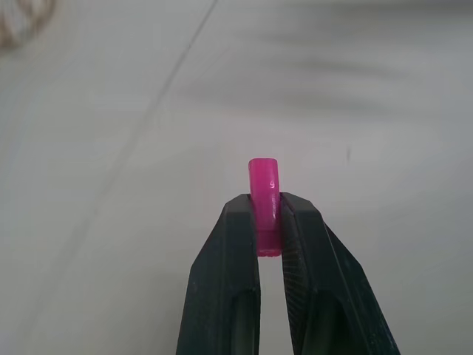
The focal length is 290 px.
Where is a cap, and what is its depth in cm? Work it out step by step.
Position in the image: (264, 193)
Edge pixels: (262, 158), (268, 257)
Apparent size = √((268 - 262)² + (257 - 158)²) = 99 px
Actual size ≈ 3.1 cm
Distance from the camera = focal length · actual size / apparent size = 290 · 3.1 / 99 = 9.1 cm
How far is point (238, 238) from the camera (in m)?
0.069
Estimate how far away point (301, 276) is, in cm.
6.5
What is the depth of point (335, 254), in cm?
6.7
